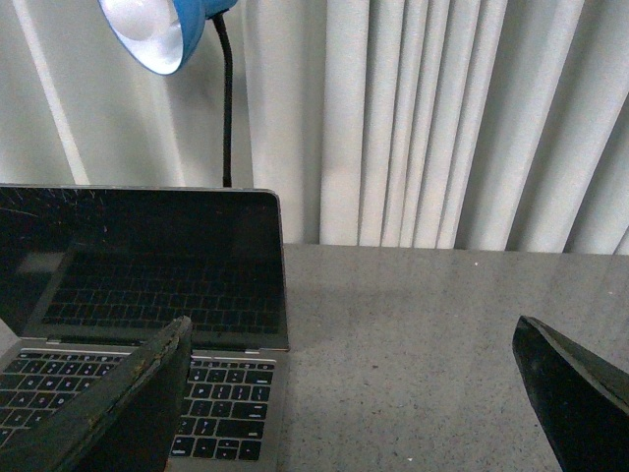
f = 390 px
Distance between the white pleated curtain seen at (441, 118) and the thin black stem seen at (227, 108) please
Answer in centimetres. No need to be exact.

about 27 centimetres

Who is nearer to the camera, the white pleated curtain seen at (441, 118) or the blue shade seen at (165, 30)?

the blue shade

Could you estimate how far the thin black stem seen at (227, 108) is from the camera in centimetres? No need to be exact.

about 46 centimetres

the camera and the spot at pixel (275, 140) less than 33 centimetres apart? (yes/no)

no

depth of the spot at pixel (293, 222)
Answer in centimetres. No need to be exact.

about 62 centimetres

